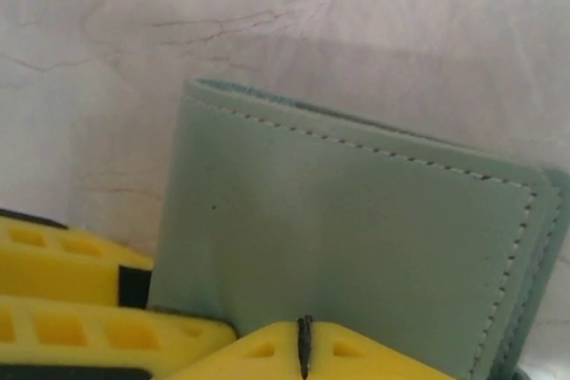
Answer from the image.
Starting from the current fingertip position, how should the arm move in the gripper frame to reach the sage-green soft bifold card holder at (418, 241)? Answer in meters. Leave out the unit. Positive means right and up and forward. 0.019, 0.023, 0.003
